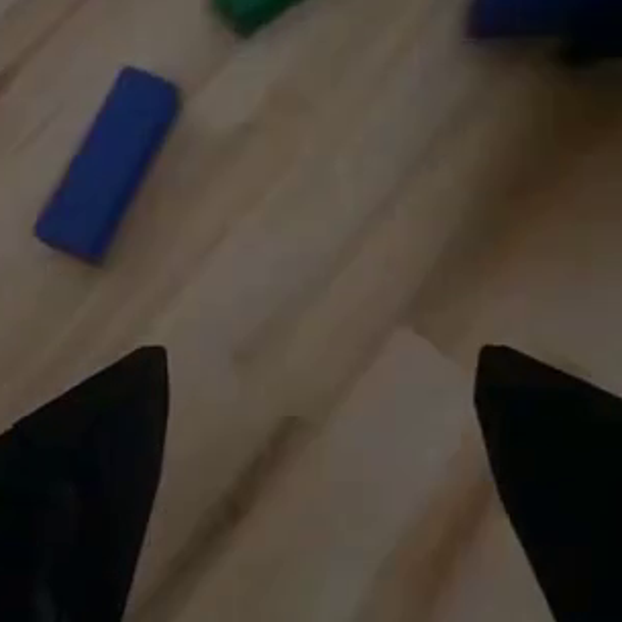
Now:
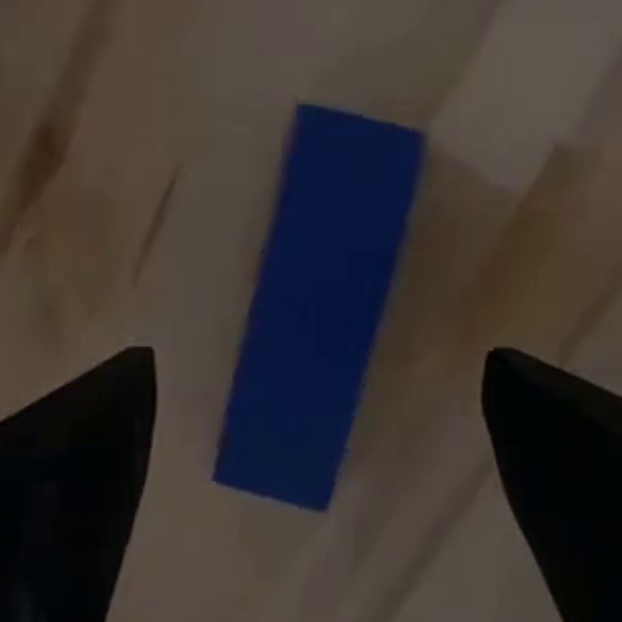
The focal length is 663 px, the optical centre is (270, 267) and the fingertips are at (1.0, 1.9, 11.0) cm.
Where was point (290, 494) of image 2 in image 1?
[78, 244]
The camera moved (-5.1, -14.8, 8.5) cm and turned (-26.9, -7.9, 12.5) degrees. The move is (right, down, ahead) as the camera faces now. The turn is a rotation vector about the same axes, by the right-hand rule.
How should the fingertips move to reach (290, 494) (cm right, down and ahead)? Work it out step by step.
Match in image 1: (78, 244)
Lens distortion: small
Without the rotation = (78, 244) rotated by (26.9, 7.9, -12.5) degrees = (121, -51)
Shift in y = -51 - 494 = -545 px
Pixels from centre = -51 - 267 = -318 px
Depth = (focal length * move down - pixels from centre * move ahead) / shift = (663 * (-14.8) - (-318) * 8.5) / (-545) = (-9812.4 - (-2703)) / (-545) = -7109.4 / (-545) = 13.0 cm
Right of the camera = (x - centre x) * depth / focal length = (290 - 270) * 13.0 / 663 = 0.4 cm
Down from the camera = (y - centre y) * depth / focal length = (494 - 267) * 13.0 / 663 = 4.5 cm
Offset = (right, down, depth) - fingertips = (0.4, 4.5, 13.0) - (1.0, 1.9, 11.0) = (-0.6, 2.6, 2.0) cm
Between the fingers? no
